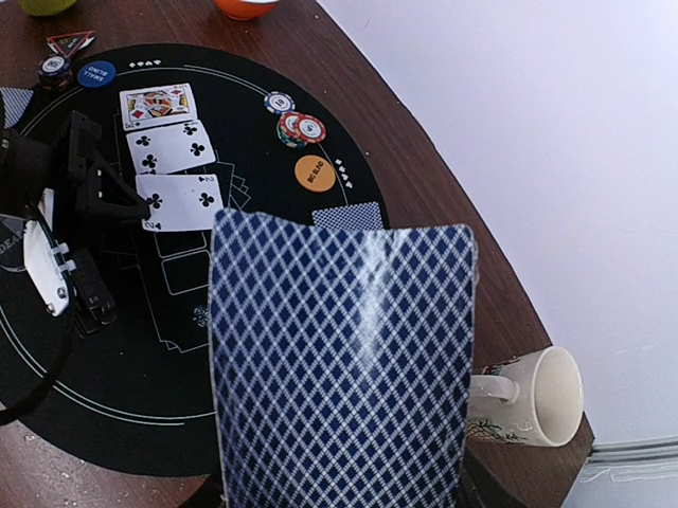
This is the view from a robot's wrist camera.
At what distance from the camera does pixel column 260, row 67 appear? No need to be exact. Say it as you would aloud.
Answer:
forty-three centimetres
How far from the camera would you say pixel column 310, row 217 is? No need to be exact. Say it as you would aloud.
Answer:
thirty-eight centimetres
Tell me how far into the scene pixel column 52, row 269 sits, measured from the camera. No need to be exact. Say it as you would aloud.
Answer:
seventeen centimetres
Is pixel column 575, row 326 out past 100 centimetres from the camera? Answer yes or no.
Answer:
no
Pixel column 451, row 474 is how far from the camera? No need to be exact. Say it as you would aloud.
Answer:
seven centimetres
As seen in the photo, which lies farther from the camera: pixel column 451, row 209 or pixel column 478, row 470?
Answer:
pixel column 451, row 209
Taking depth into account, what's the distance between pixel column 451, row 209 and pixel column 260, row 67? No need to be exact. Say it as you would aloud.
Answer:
thirty-three centimetres
